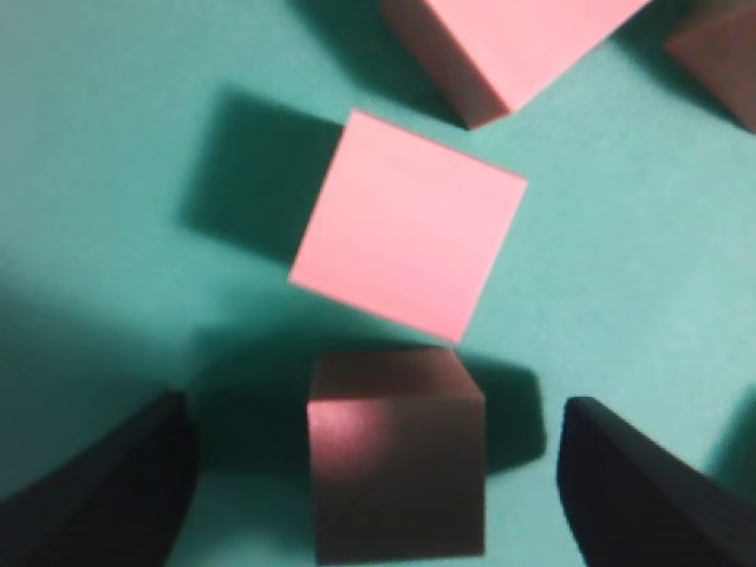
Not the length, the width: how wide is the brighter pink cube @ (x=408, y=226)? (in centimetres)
Approximately 3.0 centimetres.
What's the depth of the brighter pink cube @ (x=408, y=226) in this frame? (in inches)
About 3.7 inches from the camera.
